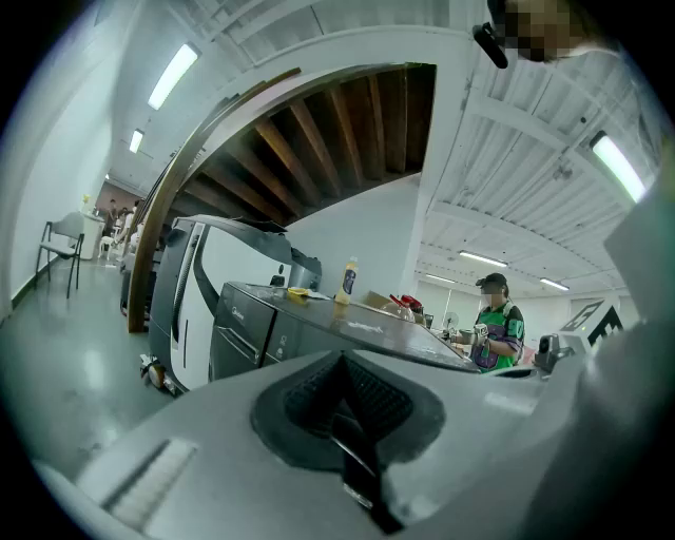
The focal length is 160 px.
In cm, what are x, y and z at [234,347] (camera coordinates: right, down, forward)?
(-23.0, 17.0, 29.5)

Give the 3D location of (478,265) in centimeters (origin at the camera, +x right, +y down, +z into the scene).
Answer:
(296.3, -11.7, 275.1)

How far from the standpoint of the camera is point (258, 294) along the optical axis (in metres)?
0.331

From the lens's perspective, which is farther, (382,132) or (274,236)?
(382,132)

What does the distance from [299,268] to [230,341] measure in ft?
3.126

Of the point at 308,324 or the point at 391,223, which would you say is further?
the point at 391,223

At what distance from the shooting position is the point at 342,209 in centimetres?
164.8

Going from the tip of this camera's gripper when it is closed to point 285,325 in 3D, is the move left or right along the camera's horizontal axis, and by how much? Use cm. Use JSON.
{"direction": "left", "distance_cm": 10.4}

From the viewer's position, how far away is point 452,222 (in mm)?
2045

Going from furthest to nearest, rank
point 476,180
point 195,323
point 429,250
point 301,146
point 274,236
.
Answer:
point 429,250 → point 476,180 → point 301,146 → point 274,236 → point 195,323

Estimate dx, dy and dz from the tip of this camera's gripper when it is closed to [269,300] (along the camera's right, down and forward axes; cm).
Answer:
(-15.7, 1.0, 21.2)

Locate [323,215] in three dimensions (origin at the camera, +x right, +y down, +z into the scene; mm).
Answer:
(-175, -615, 1712)

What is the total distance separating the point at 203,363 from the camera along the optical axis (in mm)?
459

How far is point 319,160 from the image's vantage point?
3.811ft

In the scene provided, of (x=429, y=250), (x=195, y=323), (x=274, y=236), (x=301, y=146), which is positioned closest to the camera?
(x=195, y=323)

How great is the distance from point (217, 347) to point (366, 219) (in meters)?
1.522

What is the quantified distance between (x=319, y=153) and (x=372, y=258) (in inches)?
40.01

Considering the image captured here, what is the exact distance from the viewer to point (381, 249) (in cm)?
144.7

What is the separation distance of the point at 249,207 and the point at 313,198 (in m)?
0.690

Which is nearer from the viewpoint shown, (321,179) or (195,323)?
(195,323)

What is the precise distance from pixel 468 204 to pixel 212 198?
294.1 centimetres

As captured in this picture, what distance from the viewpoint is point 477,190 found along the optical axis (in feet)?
4.627

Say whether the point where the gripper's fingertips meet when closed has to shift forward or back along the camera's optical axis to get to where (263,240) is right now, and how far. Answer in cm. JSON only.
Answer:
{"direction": "forward", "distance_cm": 52.8}

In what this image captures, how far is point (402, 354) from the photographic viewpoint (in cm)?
21.2

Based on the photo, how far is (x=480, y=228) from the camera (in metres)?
1.912

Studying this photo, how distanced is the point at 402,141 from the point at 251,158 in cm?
127.2

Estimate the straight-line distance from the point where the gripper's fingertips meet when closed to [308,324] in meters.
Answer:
0.164
